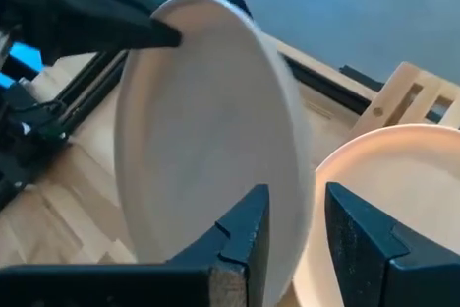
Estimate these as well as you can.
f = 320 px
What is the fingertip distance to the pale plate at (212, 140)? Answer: 104mm
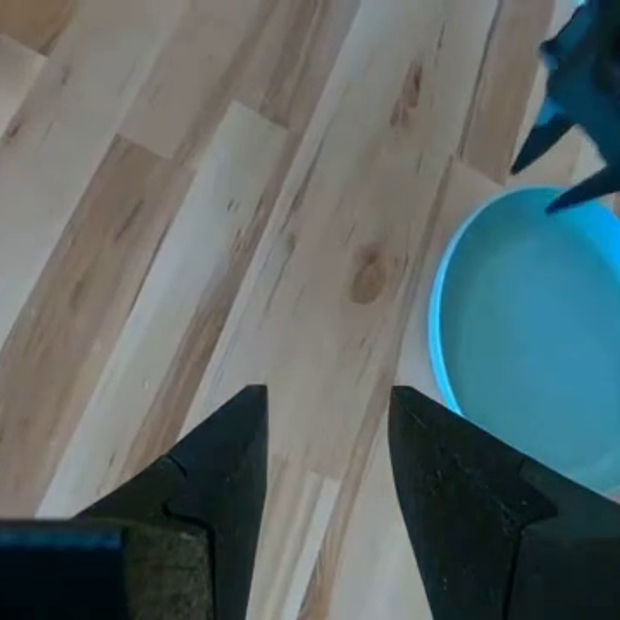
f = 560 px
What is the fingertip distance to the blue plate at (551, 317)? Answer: 293mm
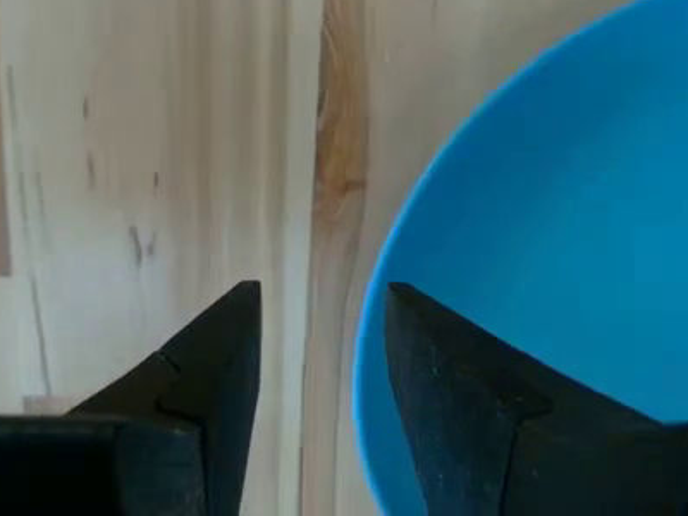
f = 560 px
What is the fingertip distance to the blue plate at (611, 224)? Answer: 108mm
